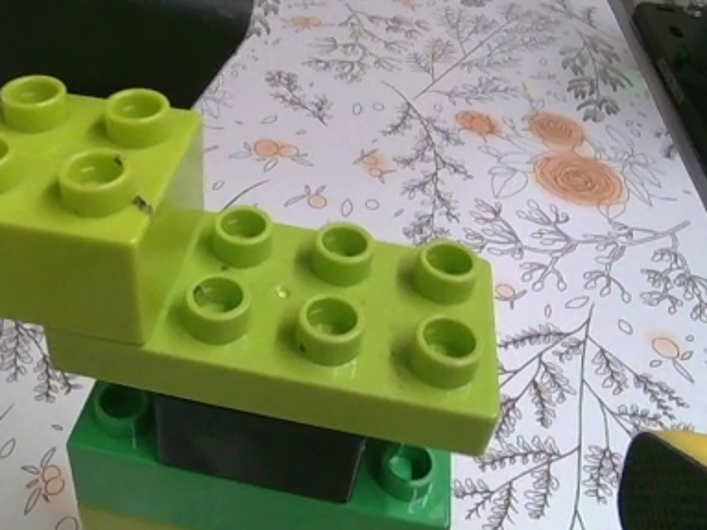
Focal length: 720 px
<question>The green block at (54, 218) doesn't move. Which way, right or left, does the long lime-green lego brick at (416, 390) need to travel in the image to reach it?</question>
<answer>left</answer>
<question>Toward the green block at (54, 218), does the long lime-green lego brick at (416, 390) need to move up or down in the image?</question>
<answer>up</answer>
